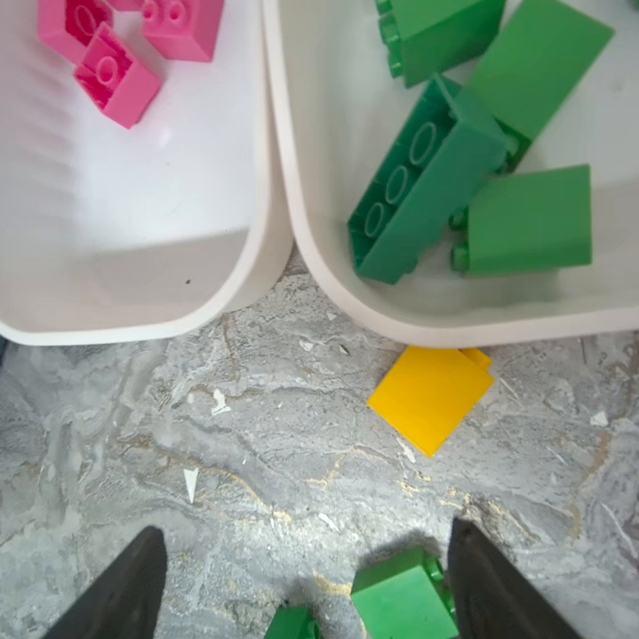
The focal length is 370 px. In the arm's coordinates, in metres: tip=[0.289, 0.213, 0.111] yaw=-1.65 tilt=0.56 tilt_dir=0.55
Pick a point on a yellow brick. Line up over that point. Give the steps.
Yellow brick: pixel (437, 383)
Where the gripper would land: (365, 434)
Error right in the picture ~ 0.034 m
Error up in the picture ~ 0.030 m
Picture right, in the arm's axes = (cos(yaw), sin(yaw)) = (cos(-1.65), sin(-1.65)) = (-0.079, -0.997)
Picture up, in the arm's axes = (-sin(yaw), cos(yaw)) = (0.997, -0.079)
Move = error right * picture right + error up * picture up = 0.034 * (-0.079, -0.997) + 0.030 * (0.997, -0.079) = (0.027, -0.036) m
Goal = tip + move = (0.289, 0.213) + (0.027, -0.036) = (0.316, 0.177) m
Distance to move = sqrt(0.027**2 + (-0.036)**2) = 0.045 m
Lined up before the move (within 0.02 m)? 0.045 >= 0.02, so no
